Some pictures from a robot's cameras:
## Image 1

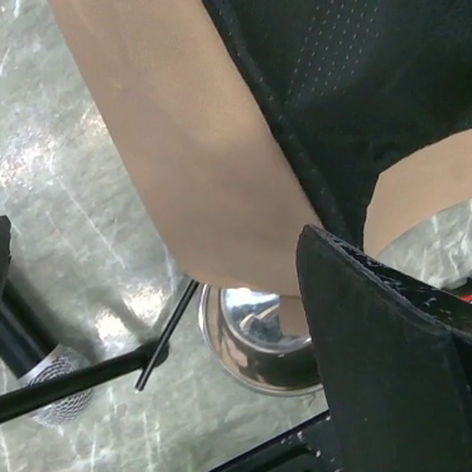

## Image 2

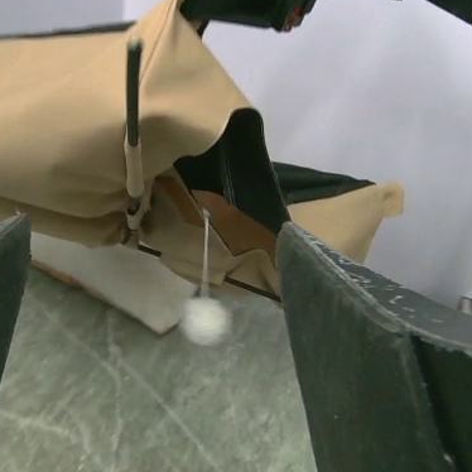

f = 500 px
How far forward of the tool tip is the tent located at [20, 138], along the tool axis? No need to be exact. 16 cm
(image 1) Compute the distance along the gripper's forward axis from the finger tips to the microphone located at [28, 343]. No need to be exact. 4 cm
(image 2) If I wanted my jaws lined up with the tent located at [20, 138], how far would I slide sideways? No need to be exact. Left: 10 cm
